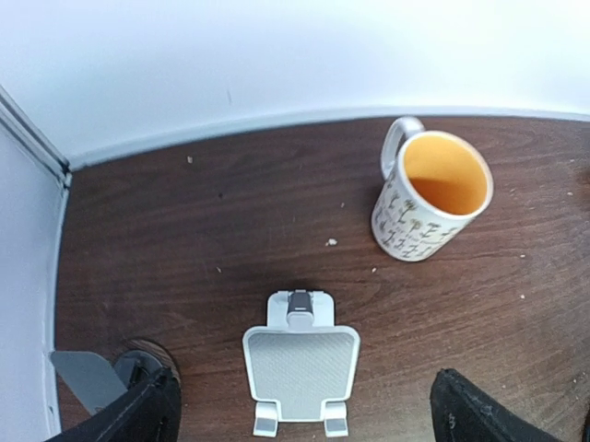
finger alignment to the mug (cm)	right: 13.7, up: 0.7
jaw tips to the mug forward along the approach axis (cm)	22.8
